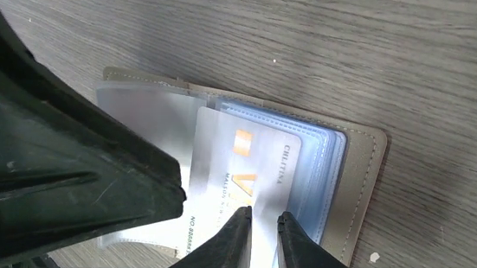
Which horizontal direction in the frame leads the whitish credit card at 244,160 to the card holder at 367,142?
right
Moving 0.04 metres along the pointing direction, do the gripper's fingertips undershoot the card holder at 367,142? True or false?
false
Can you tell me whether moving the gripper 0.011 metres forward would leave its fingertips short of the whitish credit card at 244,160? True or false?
true
